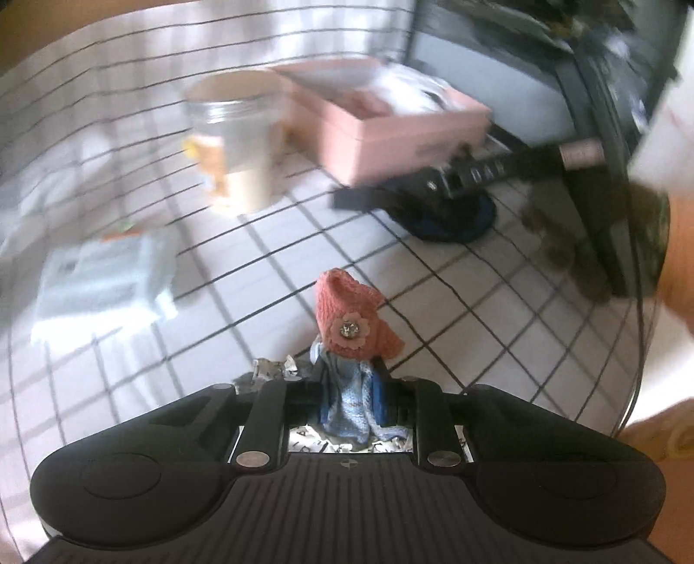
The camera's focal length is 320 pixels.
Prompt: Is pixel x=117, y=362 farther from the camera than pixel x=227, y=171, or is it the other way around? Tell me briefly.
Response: Ranking pixel x=117, y=362 and pixel x=227, y=171 by depth, the farther comes out as pixel x=227, y=171.

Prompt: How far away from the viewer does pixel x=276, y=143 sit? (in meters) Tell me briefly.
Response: Pixel x=276, y=143 is at a depth of 0.23 m.

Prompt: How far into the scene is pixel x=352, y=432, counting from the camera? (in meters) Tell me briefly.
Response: From the viewpoint of this photo, pixel x=352, y=432 is 0.12 m away.

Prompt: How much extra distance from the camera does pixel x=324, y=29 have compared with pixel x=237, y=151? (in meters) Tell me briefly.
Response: The additional distance from the camera to pixel x=324, y=29, beyond pixel x=237, y=151, is 0.15 m.

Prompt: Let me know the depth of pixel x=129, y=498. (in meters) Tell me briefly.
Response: The z-distance from the camera to pixel x=129, y=498 is 0.04 m.

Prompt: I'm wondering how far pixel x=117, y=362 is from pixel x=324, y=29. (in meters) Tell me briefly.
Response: The vector from pixel x=324, y=29 to pixel x=117, y=362 has a length of 0.47 m.

